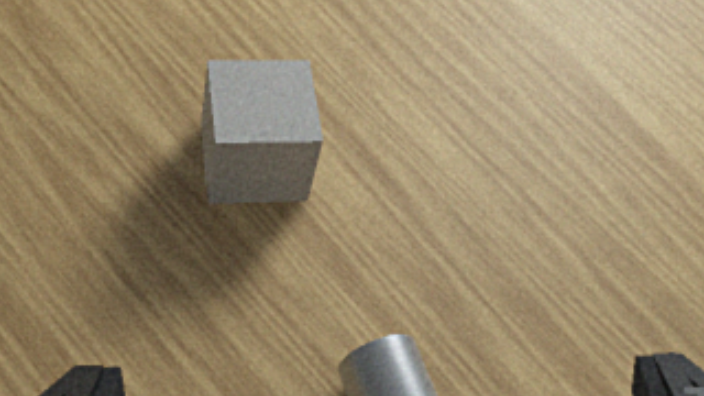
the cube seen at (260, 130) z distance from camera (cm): 29.4
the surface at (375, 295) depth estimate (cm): 30.5
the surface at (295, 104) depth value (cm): 30.1
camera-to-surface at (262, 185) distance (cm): 30.9
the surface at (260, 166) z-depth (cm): 30.1
